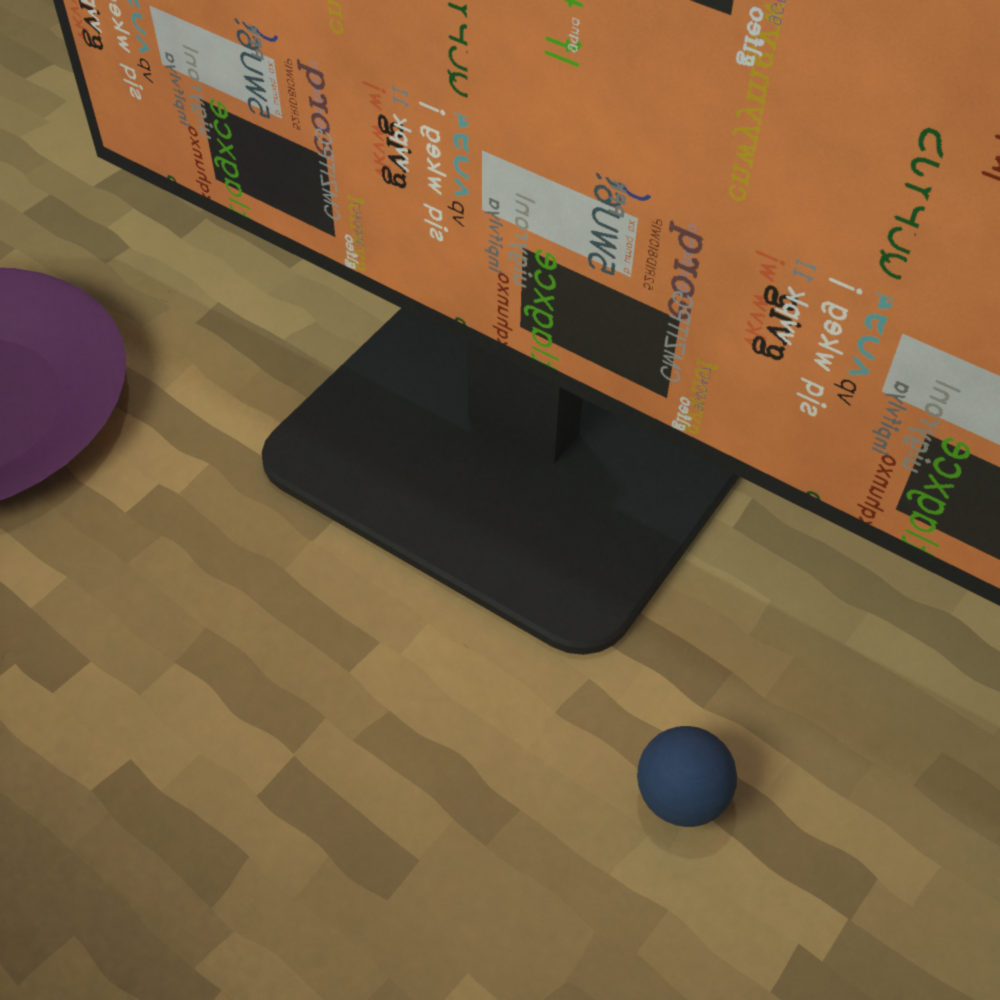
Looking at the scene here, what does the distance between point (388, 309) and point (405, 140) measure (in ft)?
0.681

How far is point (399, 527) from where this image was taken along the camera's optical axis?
65.7 centimetres

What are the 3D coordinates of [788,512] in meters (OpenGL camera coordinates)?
(0.150, -0.007, -0.678)

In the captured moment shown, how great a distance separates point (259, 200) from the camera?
25.98 inches

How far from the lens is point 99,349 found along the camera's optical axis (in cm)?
72.1

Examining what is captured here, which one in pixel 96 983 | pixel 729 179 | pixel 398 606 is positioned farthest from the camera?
pixel 398 606

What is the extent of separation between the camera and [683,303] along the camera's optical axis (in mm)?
534

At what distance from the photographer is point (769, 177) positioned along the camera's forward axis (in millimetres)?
467

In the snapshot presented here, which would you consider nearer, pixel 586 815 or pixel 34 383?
pixel 586 815

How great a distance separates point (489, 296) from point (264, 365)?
0.187 m

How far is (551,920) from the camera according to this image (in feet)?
1.787

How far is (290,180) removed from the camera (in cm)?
63.3

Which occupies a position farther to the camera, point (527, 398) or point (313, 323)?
point (313, 323)

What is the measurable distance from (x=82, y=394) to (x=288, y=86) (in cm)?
22.2

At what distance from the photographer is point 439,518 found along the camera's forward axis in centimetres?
66.1

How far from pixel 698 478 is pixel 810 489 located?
11.8cm

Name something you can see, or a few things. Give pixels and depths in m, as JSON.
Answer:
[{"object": "monitor", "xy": [606, 263], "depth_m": 0.545}]

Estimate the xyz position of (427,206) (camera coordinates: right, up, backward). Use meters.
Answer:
(-0.033, 0.132, -0.587)
